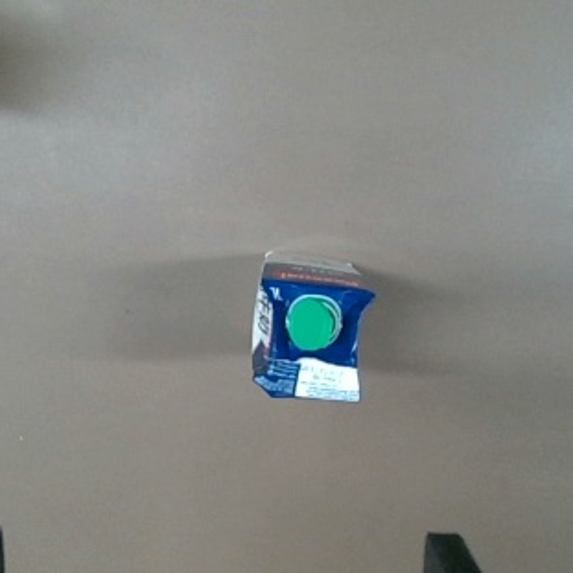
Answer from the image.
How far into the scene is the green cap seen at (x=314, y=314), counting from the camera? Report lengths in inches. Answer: About 16.7 in
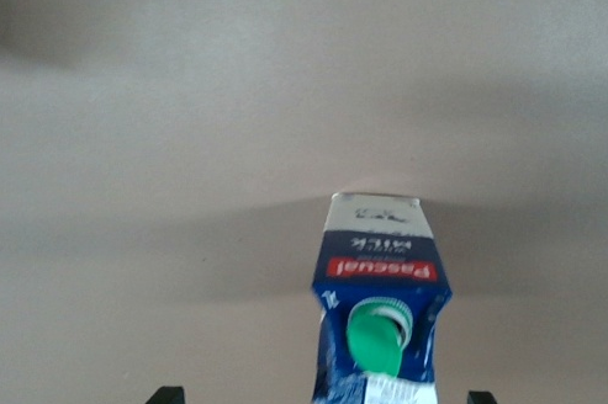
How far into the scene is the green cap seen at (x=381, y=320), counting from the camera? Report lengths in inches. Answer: About 8.9 in
